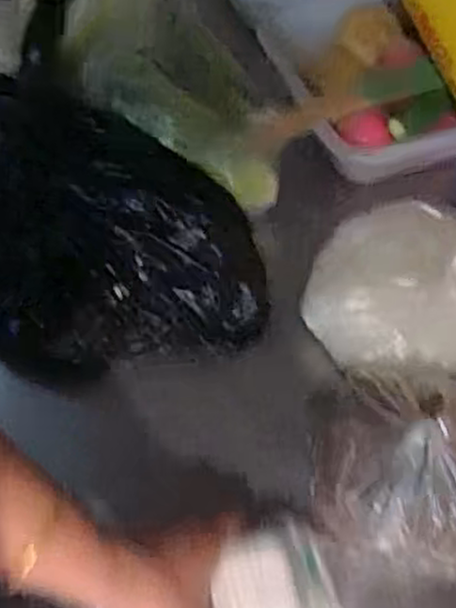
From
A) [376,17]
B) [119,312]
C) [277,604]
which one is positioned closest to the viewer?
[277,604]

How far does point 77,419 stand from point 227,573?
23.4 cm

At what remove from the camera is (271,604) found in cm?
50.3

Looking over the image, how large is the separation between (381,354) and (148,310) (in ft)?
0.69

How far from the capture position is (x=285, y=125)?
700 mm

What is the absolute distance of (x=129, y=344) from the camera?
2.221ft

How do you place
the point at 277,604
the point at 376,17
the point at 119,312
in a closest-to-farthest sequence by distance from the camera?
the point at 277,604 < the point at 119,312 < the point at 376,17

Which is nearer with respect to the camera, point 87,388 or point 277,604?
point 277,604

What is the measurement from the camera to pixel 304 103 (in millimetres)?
713

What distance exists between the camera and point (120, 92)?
0.66 meters

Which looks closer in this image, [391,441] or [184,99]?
[391,441]

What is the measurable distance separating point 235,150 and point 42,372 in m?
0.27

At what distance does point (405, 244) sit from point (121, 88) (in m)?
0.28

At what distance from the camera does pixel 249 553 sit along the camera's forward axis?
1.673 ft

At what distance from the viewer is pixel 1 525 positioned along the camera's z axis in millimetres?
406

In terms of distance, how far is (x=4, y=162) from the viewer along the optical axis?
635 mm

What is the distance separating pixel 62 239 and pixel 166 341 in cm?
12.6

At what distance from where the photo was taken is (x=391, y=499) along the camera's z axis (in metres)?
0.53

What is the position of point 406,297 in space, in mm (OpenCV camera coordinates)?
(155, -6, 631)

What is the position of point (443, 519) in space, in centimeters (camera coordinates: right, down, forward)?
(15.7, 15.7, 51.8)

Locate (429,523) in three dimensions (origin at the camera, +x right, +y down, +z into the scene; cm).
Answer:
(14.8, 16.2, 52.3)

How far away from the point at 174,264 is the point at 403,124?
0.884ft

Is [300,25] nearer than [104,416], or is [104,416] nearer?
[104,416]
